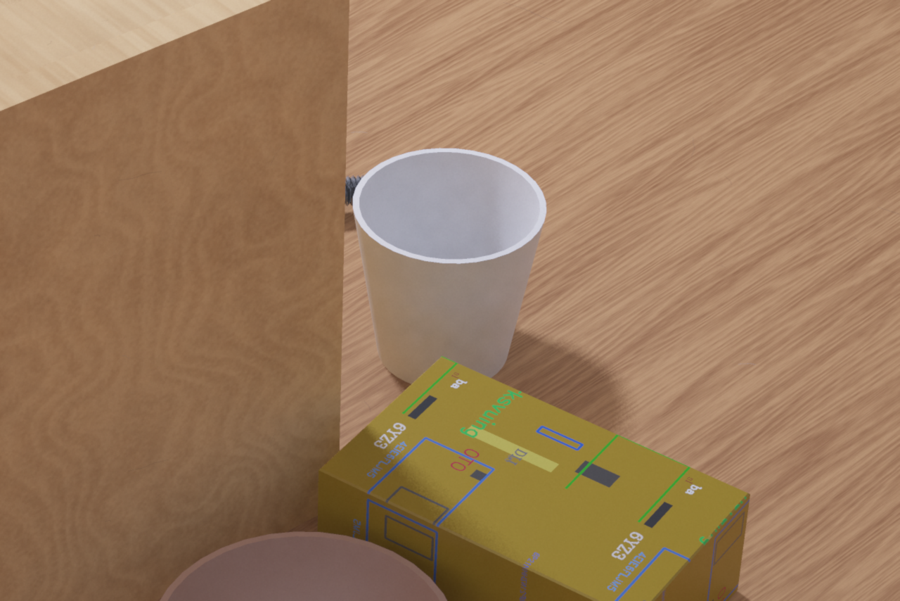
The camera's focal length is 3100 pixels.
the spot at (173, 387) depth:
1.29 meters
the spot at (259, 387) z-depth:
1.33 meters
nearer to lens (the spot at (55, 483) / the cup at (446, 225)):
the spot at (55, 483)
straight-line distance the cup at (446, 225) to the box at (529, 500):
0.21 meters
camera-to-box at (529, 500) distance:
1.33 meters
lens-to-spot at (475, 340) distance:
1.45 meters
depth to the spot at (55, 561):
1.29 meters
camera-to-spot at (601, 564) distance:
1.30 meters
